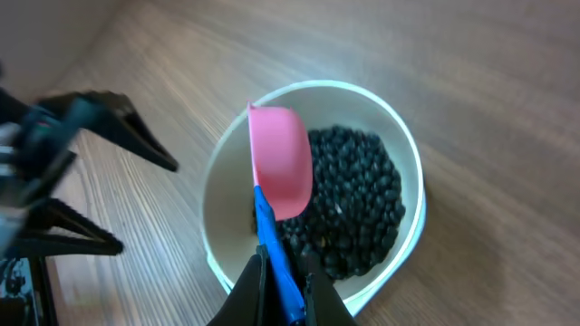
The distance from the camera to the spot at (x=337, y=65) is three hundred fifty-six millimetres.
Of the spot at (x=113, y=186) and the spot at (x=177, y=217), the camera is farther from the spot at (x=113, y=186).
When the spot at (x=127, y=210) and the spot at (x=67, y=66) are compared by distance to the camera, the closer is the spot at (x=127, y=210).
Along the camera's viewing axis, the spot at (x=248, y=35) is four hundred fifty-one millimetres out.
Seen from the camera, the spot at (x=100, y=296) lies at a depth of four hundred five millimetres.
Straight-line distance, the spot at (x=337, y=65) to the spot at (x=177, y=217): two hundred eighty-three millimetres.
